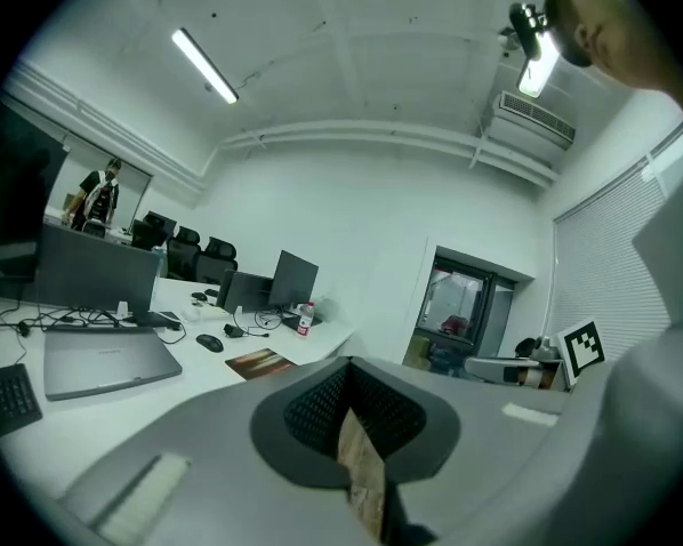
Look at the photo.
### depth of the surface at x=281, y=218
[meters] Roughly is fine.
The camera's distance to the surface at x=281, y=218 comes out to 2.1 m.

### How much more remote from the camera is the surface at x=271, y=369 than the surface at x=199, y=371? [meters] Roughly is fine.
Seen from the camera, the surface at x=271, y=369 lies further off than the surface at x=199, y=371 by about 0.2 m.

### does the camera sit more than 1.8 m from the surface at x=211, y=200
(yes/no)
Yes.

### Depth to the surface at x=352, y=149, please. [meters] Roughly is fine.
Looking through the camera, the surface at x=352, y=149 is about 2.0 m away.

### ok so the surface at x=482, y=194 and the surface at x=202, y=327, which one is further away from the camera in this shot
Between the surface at x=202, y=327 and the surface at x=482, y=194, the one that lies farther from the camera is the surface at x=482, y=194.

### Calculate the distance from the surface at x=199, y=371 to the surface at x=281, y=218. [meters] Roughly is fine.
From the surface at x=199, y=371 to the surface at x=281, y=218 it is 2.0 m.

